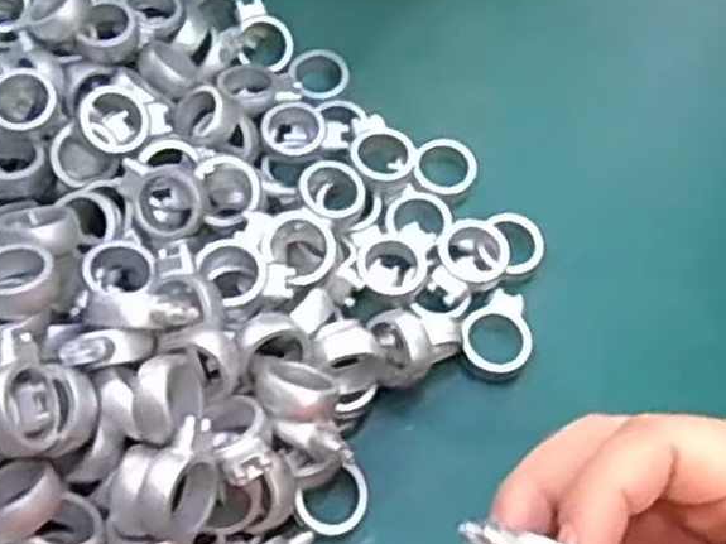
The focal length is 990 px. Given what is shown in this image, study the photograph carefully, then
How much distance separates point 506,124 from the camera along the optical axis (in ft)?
1.39

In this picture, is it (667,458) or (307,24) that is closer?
(667,458)

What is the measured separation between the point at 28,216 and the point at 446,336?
149mm

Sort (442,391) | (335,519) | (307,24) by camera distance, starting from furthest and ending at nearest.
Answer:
(307,24), (442,391), (335,519)

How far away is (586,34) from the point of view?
0.45 metres

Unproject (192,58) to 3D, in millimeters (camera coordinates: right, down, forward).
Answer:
(-71, -89, 402)

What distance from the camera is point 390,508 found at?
34.9 cm

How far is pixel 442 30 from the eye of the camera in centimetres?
45.1

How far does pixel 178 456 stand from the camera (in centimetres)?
28.2

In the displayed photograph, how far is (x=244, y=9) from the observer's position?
0.42 metres

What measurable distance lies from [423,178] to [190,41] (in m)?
0.11

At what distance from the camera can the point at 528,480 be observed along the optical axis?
0.870 feet

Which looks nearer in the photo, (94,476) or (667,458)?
(667,458)

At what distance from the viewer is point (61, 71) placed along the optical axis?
371 millimetres

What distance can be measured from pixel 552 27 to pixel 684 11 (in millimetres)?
62

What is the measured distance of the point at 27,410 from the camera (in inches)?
10.85

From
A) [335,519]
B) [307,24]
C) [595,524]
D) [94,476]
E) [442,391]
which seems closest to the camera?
[595,524]

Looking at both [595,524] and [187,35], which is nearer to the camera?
[595,524]

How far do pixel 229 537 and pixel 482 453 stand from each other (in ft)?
0.32

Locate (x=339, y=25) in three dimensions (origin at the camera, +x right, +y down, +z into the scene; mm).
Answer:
(-11, -113, 447)

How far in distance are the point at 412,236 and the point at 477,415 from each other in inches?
2.74

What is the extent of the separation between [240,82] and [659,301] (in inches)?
7.45

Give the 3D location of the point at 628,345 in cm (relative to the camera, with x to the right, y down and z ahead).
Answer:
(10.0, 2.7, 38.8)
